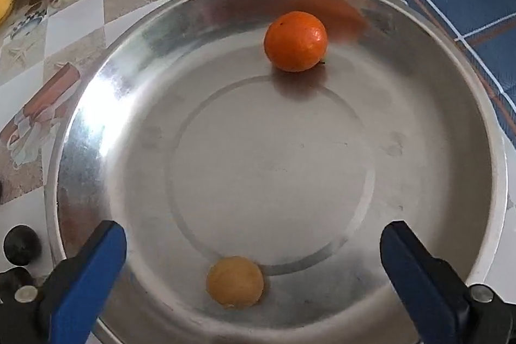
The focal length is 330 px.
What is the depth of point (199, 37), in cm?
21.0
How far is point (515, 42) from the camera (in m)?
0.180
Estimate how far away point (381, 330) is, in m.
0.118
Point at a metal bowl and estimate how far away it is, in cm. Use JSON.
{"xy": [214, 154], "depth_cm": 18.5}
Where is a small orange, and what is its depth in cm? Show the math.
Pixel: (296, 38)
Edges: (271, 62), (320, 21)
Span in the image = √((320 - 271)² + (62 - 21)²) = 64 px
Real span ≈ 3.6 cm
Distance = focal length · real span / span in the image = 330 · 3.6 / 64 = 18.6 cm
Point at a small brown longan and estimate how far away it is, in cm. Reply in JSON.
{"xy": [235, 280], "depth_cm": 13.7}
